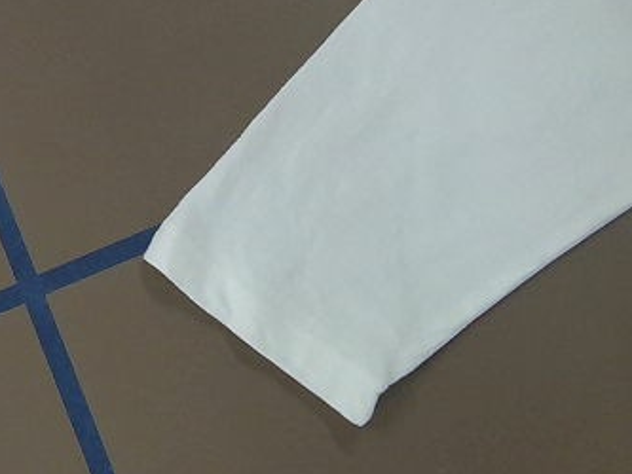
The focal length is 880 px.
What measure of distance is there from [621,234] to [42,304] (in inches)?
10.52

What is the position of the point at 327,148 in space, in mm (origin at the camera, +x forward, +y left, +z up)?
(415, -5, 41)

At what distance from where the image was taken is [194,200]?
40.7 cm

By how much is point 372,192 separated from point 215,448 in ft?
0.452

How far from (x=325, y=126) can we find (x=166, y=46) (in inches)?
3.33

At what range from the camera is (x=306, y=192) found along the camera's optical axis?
412 mm

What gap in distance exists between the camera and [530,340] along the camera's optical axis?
41.4cm

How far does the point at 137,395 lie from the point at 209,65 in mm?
158

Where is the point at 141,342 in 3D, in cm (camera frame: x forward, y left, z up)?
(39.9, 8.0, -4.8)

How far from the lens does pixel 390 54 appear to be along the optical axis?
423 millimetres

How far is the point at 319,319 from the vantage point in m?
0.405

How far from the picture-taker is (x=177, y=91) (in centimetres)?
41.3

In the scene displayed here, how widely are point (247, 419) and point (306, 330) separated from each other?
1.91 inches

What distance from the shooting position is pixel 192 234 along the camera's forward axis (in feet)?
1.324

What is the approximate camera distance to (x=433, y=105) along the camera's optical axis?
422mm

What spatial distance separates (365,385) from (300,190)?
93mm

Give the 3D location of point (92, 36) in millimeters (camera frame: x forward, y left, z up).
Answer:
(412, 106, 96)

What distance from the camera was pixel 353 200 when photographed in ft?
1.357
